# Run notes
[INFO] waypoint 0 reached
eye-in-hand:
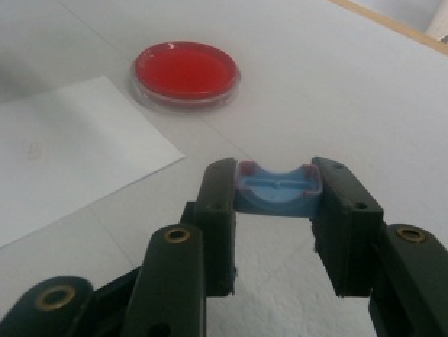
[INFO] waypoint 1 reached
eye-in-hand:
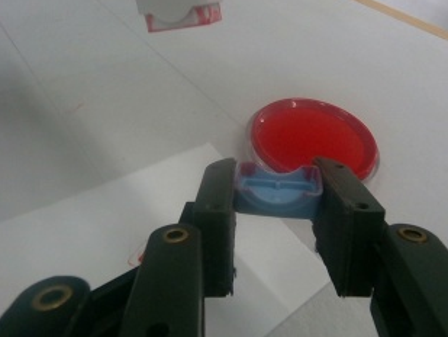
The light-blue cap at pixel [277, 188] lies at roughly 0.080 metres from the camera.
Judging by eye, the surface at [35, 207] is 0.158 metres from the camera.
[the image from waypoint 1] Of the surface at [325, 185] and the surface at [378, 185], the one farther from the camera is the surface at [378, 185].
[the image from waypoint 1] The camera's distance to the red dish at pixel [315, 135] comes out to 0.187 metres.
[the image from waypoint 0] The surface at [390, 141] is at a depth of 0.223 metres.
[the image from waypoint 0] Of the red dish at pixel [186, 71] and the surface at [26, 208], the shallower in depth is the surface at [26, 208].
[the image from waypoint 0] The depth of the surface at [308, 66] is 0.286 metres.
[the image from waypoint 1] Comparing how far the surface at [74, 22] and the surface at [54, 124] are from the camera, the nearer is the surface at [54, 124].
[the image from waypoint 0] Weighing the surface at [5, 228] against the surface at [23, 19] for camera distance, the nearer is the surface at [5, 228].
